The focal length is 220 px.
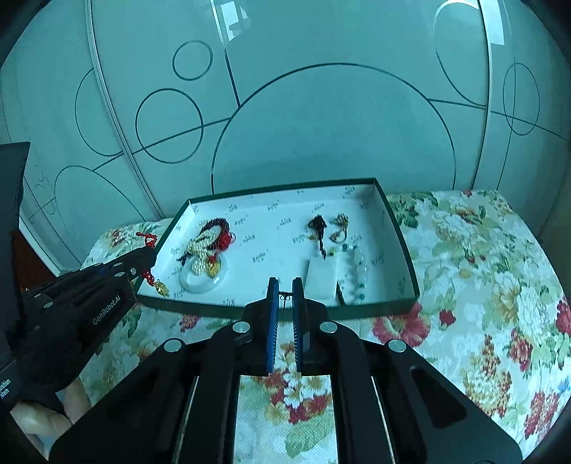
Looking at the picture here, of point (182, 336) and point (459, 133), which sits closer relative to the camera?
point (182, 336)

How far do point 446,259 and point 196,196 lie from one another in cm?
44.8

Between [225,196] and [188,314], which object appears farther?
[225,196]

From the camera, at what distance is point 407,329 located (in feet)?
0.58

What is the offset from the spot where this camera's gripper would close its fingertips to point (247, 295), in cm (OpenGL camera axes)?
(-4.6, -3.9, -11.6)

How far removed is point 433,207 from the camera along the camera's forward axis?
29.7 centimetres

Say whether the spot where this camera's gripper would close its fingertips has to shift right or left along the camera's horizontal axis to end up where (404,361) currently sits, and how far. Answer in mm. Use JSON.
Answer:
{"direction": "right", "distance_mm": 39}

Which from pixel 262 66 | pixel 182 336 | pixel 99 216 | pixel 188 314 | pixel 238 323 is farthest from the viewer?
pixel 99 216

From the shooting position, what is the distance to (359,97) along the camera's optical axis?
0.28 meters

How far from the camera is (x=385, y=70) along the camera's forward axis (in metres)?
0.24

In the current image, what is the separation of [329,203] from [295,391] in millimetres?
270

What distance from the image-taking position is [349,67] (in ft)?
0.82

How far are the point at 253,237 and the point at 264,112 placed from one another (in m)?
0.20

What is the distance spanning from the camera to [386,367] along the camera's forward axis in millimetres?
60

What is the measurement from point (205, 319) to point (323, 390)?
5.96 inches

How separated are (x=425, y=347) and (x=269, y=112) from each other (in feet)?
1.21

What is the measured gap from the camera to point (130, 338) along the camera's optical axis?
212 mm

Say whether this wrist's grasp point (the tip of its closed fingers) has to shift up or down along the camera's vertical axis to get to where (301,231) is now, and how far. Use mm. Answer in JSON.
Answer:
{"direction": "up", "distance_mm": 36}

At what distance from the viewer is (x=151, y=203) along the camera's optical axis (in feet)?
1.45

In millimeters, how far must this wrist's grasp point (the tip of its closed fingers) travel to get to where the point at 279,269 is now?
138

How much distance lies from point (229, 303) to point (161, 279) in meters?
0.13

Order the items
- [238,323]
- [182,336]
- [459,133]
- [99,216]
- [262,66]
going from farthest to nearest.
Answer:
[99,216] → [459,133] → [262,66] → [182,336] → [238,323]

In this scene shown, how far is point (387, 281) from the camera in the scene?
0.22 meters

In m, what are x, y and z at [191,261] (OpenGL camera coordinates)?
(-0.133, -0.043, -0.288)

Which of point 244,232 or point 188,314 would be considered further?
point 244,232

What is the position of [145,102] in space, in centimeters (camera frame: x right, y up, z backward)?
(-25.3, 23.0, -28.7)

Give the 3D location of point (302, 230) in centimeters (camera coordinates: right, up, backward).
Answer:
(2.3, 0.1, -31.1)
